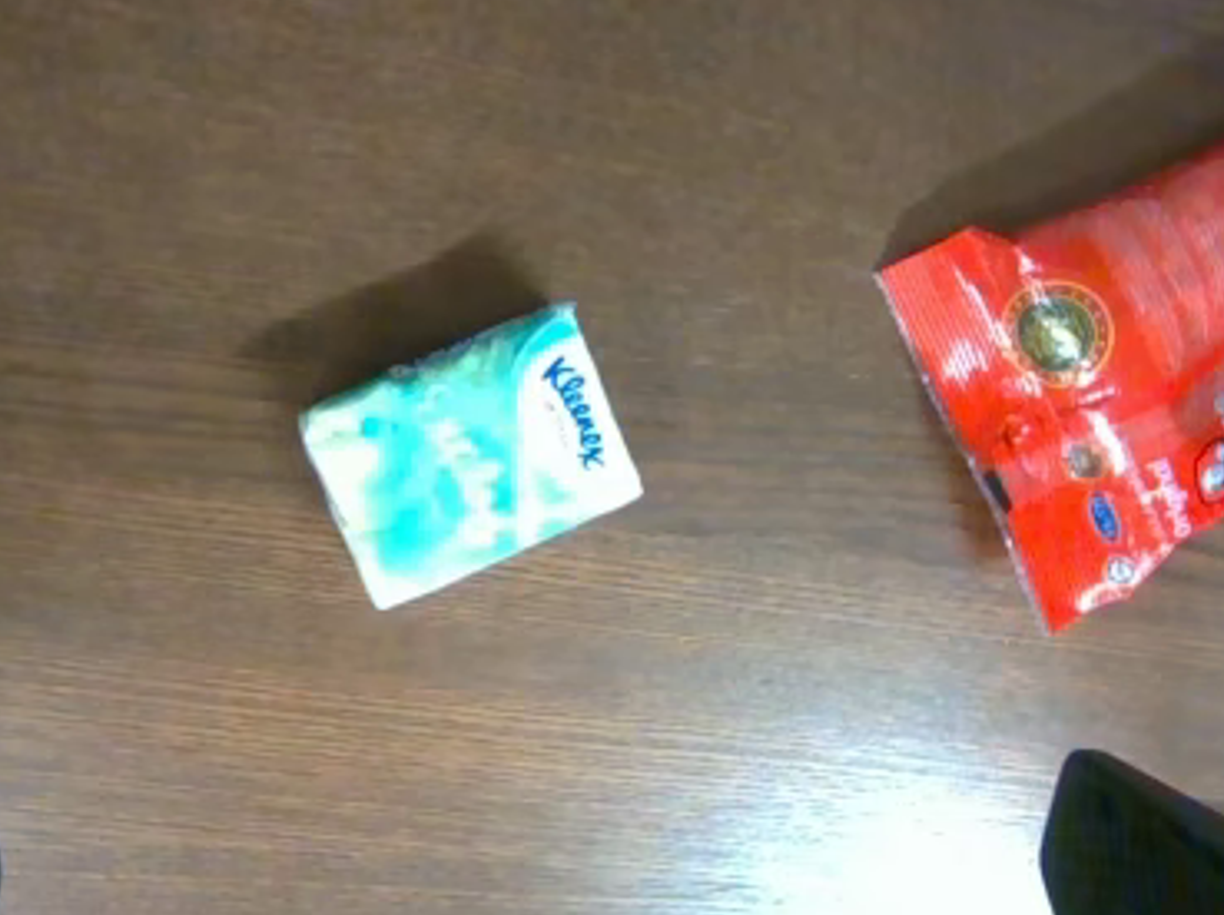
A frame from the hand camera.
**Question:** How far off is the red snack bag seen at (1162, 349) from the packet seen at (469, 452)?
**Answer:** 19.1cm

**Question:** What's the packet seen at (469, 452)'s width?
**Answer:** 7.2cm

